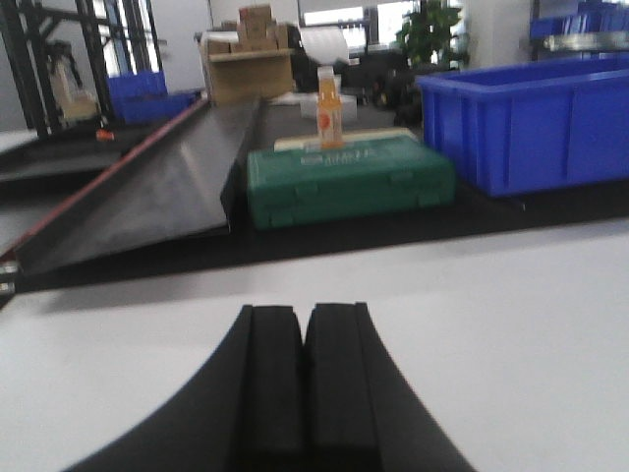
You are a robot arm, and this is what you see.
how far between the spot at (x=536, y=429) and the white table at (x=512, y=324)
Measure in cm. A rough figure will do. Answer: 16 cm
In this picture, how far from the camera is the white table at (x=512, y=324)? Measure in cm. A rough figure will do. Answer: Its depth is about 54 cm.
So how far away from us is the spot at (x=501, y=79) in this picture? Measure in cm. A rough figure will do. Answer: 107 cm or so.
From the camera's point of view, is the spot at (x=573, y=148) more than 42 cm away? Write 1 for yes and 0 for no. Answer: 1
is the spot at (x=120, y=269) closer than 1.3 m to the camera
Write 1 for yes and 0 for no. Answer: 1
